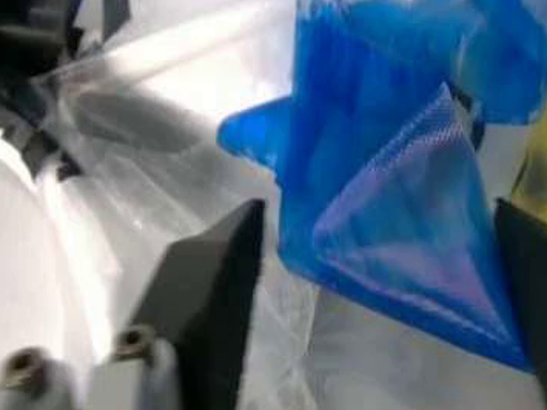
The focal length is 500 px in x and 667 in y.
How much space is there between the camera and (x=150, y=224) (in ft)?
0.633

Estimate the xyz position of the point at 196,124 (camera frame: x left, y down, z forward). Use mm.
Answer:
(28, -22, 193)

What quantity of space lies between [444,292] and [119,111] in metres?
0.131

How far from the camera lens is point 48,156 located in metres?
0.191

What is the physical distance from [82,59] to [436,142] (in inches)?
5.22

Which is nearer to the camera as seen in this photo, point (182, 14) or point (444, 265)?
point (444, 265)

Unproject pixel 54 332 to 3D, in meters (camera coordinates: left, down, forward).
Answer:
(0.084, 0.037, 0.203)

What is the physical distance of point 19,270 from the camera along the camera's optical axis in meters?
0.202

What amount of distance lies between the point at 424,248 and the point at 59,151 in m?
0.136

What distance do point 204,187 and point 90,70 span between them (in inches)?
2.00

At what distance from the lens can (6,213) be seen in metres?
0.204

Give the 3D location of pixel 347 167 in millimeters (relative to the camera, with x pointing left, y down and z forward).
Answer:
(-19, -7, 124)

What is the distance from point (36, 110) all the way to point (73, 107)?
0.039 feet

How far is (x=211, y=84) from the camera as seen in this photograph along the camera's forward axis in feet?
0.638

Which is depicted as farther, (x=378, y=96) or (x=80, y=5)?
(x=80, y=5)

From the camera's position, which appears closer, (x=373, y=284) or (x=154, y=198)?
(x=373, y=284)

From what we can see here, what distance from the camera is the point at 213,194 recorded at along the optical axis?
0.193 meters

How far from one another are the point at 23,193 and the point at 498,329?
0.584 feet

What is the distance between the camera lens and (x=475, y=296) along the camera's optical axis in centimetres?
11.6

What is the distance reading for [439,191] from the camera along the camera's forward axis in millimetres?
118

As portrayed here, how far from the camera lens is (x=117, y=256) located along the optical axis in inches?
7.61
